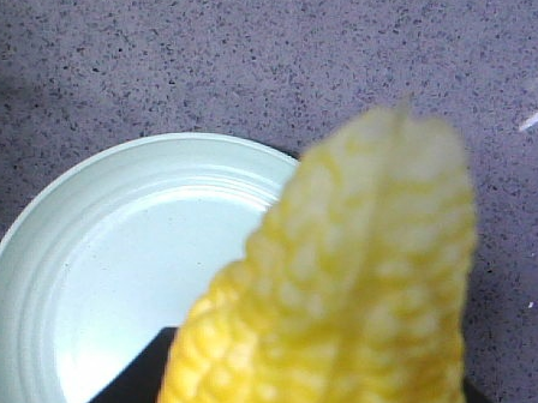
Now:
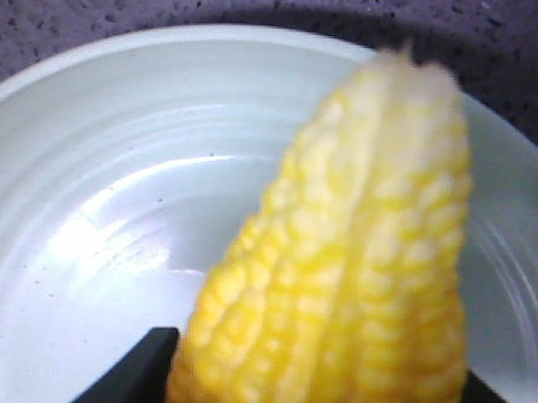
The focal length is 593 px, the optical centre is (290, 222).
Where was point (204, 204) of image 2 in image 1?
[177, 232]
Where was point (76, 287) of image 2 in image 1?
[103, 277]
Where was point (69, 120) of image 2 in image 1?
[117, 186]
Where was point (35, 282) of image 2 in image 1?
[81, 273]
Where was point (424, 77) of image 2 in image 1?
moved
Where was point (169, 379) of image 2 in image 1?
on the gripper
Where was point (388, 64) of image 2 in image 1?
moved
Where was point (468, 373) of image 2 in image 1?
on the gripper
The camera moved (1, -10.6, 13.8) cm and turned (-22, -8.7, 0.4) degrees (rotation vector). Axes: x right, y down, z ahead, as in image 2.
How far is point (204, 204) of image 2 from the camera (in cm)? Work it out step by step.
Match in image 1: (177, 232)
Lens distortion: small
With the camera's turn undone = (177, 232) rotated by (22, 8.7, -0.4) degrees = (264, -4)
Disparity in y = -4 - 204 = -208 px
Pixels from centre = -4 - 222 = -226 px
Depth = (focal length * move down - pixels from centre * move ahead) / disparity = (593 * (-10.6) - (-226) * 13.8) / (-208) = (-6285.8 - (-3118.8)) / (-208) = -3167 / (-208) = 15.2 cm
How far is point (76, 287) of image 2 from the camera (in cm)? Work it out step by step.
Match in image 1: (103, 277)
Lens distortion: small
With the camera's turn undone = (103, 277) rotated by (22, 8.7, -0.4) degrees = (194, 47)
Disparity in y = 47 - 287 = -240 px
Pixels from centre = 47 - 222 = -175 px
Depth = (focal length * move down - pixels from centre * move ahead) / disparity = (593 * (-10.6) - (-175) * 13.8) / (-240) = (-6285.8 - (-2415)) / (-240) = -3870.8 / (-240) = 16.1 cm
